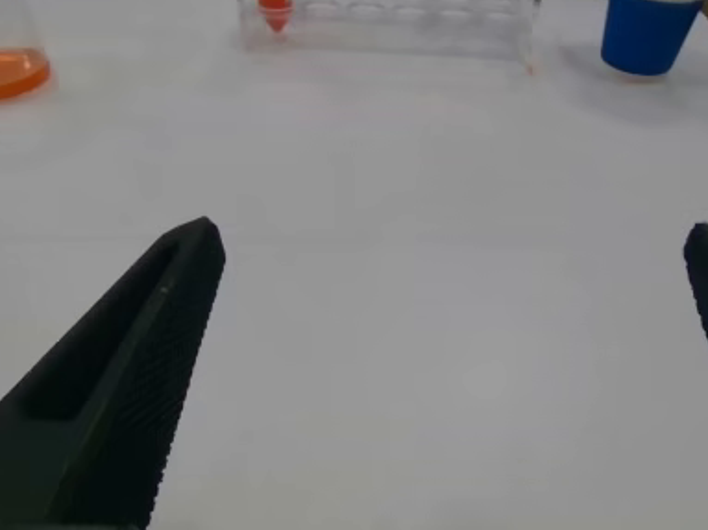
Could you estimate how far the surface at x=322, y=457 is from the camera?
(A) 51.5 cm (B) 24.4 cm
B
I want to know how far the surface at x=333, y=418 is from the surface at x=416, y=484.
(A) 6.5 cm (B) 4.5 cm (C) 3.2 cm
B
Which is the closer of the two, the surface at x=559, y=242 or the surface at x=505, y=32?
(A) the surface at x=505, y=32 (B) the surface at x=559, y=242
B
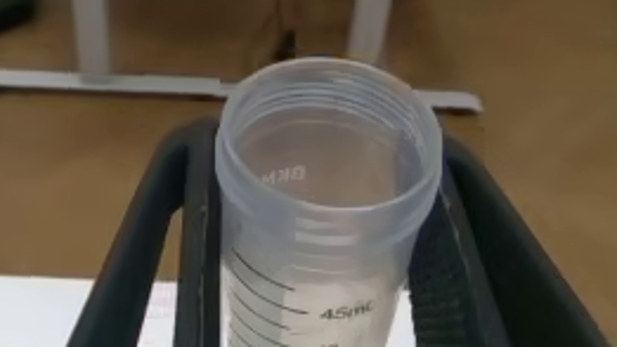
Could you estimate how far the surface at x=563, y=126 is from the camera?
(A) 83.1 cm (B) 273.8 cm (C) 123.6 cm (D) 184.0 cm
D
I want to know how far the surface at x=563, y=126 is from the surface at x=563, y=244.
(A) 9.7 cm (B) 19.8 cm (C) 40.3 cm
C
Which is the closer of the two, the surface at x=187, y=29 or the surface at x=133, y=154?
(A) the surface at x=187, y=29 (B) the surface at x=133, y=154
B
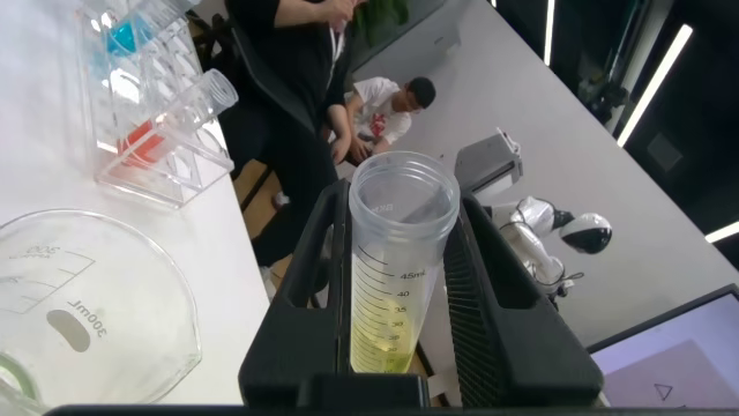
Could you estimate how far the surface at x=269, y=104 is from the camera?
(A) 108.9 cm (B) 196.3 cm
A
I want to know how far the surface at x=291, y=80 is from the surface at x=24, y=270.
(A) 264.6 cm (B) 57.6 cm (C) 26.9 cm (D) 123.5 cm
D
Which is the closer of the two, the surface at x=619, y=67 or the surface at x=24, y=270?
(A) the surface at x=619, y=67 (B) the surface at x=24, y=270
B
